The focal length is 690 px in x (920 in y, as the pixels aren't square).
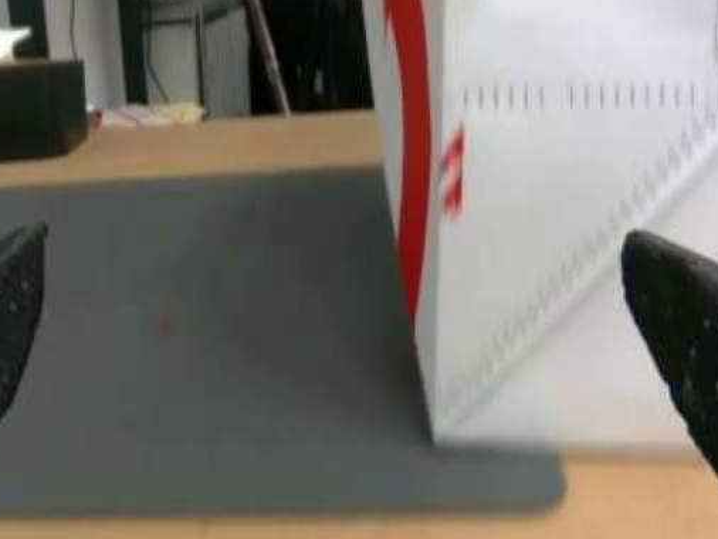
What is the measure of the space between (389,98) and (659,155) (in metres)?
0.128

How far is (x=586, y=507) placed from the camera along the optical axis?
0.236m

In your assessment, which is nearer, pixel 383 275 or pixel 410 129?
pixel 410 129

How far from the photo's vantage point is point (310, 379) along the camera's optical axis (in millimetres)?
307

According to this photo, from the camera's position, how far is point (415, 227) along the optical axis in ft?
0.923

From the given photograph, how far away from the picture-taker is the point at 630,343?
24.9 cm

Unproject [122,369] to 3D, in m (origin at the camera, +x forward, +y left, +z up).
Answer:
(0.313, 0.111, -0.035)

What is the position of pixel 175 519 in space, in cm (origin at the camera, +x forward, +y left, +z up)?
(23.0, 6.3, -6.4)

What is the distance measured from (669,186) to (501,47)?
6.5cm

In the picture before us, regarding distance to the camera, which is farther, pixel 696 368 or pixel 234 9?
pixel 234 9

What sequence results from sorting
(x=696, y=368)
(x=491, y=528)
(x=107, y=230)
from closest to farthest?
(x=696, y=368), (x=491, y=528), (x=107, y=230)

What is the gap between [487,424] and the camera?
0.256 metres

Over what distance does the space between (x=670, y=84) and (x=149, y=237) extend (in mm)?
346

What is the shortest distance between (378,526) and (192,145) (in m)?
0.555

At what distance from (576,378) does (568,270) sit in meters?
0.030

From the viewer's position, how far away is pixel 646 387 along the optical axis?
0.827 ft

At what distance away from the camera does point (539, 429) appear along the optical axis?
256mm

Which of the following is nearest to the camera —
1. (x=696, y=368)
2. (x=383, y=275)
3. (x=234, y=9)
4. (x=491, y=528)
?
(x=696, y=368)

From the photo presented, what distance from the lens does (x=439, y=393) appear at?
253 millimetres

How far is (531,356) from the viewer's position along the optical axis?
24.9 centimetres

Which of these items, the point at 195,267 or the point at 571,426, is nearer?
the point at 571,426

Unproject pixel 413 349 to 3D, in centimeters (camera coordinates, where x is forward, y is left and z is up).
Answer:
(32.8, -2.4, -2.8)

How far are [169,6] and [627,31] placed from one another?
1.722 m
